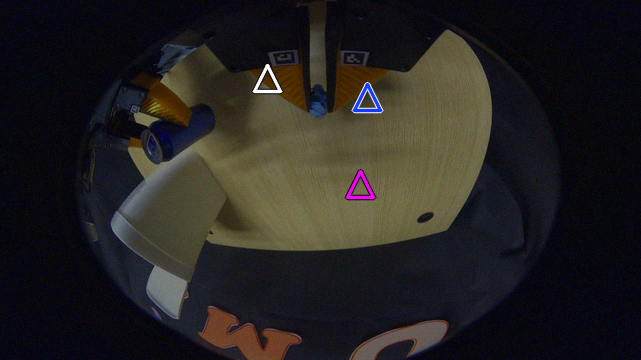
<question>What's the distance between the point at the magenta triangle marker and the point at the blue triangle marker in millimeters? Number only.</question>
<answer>187</answer>
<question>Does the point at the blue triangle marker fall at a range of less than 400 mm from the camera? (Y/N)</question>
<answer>Y</answer>
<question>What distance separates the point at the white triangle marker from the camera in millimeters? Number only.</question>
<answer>87</answer>
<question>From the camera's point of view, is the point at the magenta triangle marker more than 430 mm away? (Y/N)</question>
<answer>N</answer>
